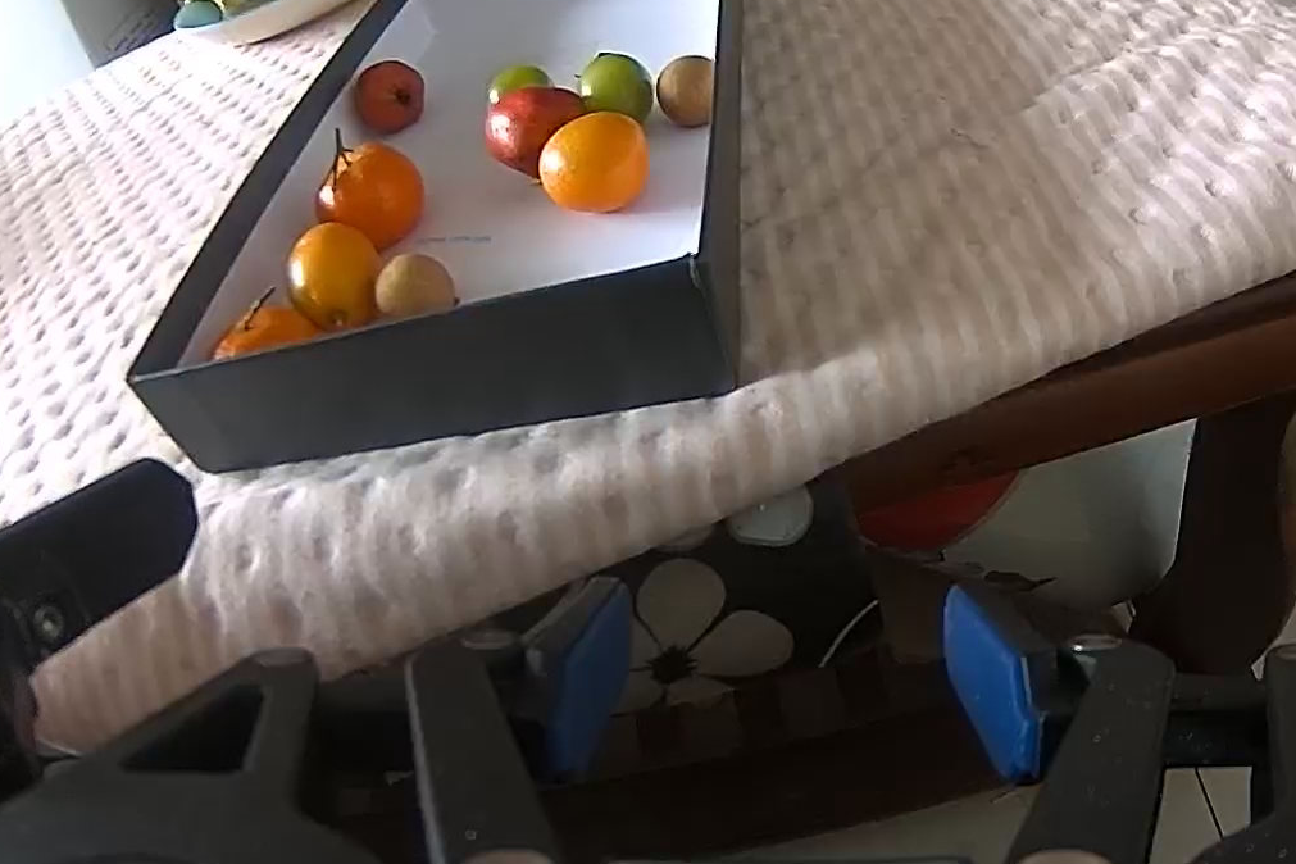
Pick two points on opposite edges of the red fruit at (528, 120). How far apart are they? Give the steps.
Actual size ~ 3.1 cm
Endpoints: (499, 162), (553, 87)
Size in the image = sqrt((553 - 499)**2 + (162 - 87)**2) = 92 px
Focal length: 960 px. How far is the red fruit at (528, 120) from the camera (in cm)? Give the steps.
Depth = focal length * actual size / size in the image = 960 * 3.1 / 92 = 32.3 cm
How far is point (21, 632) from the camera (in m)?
0.087
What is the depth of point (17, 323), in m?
0.347
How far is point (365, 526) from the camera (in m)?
0.209
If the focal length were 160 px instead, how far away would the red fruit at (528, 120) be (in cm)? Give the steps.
Depth = focal length * actual size / size in the image = 160 * 3.1 / 92 = 5.4 cm
